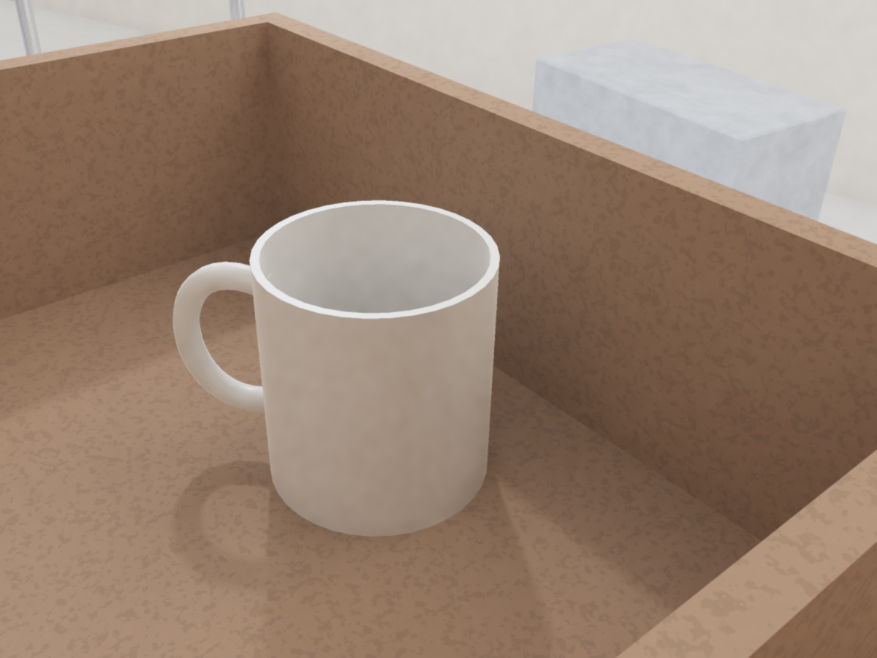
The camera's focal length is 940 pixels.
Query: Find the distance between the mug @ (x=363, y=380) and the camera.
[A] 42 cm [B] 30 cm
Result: B
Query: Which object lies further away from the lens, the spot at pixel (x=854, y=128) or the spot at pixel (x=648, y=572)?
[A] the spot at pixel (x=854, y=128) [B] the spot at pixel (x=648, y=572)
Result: A
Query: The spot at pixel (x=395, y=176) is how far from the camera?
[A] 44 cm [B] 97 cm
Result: A
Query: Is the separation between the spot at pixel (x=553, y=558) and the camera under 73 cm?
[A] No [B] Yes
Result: B
